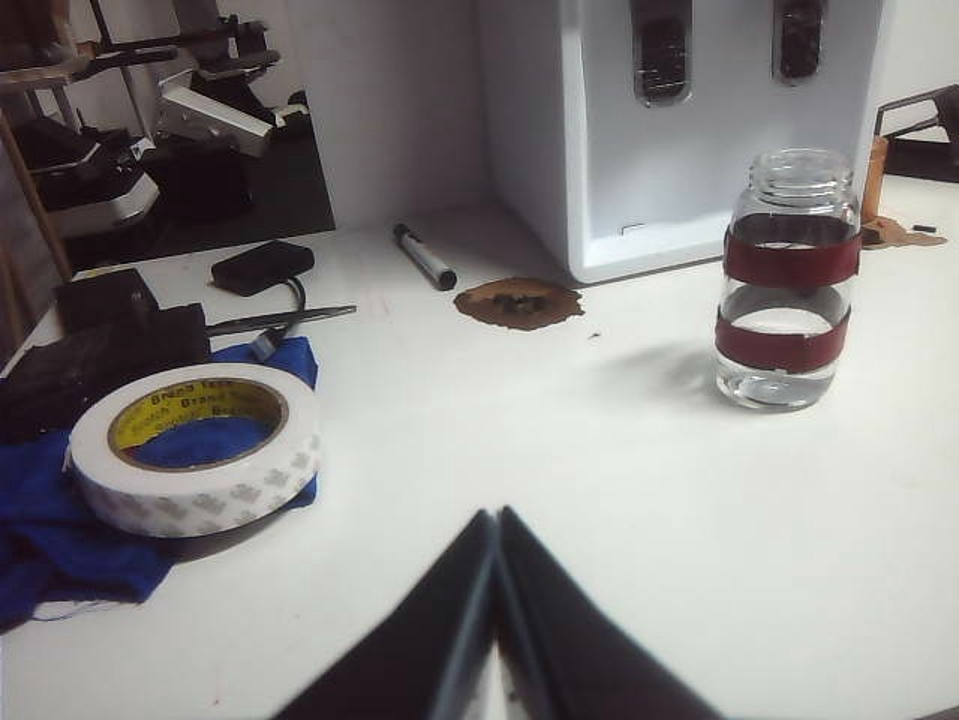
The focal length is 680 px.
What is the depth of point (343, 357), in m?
0.484
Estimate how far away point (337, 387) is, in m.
0.452
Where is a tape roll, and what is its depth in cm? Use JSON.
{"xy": [144, 498], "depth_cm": 29.9}
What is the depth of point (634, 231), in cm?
56.6
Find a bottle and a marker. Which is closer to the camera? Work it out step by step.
Bottle: at (790, 258), depth ≈ 33.0 cm
Marker: at (444, 278), depth ≈ 56.1 cm
Compare the depths: 33.0 < 56.1
Closer: bottle
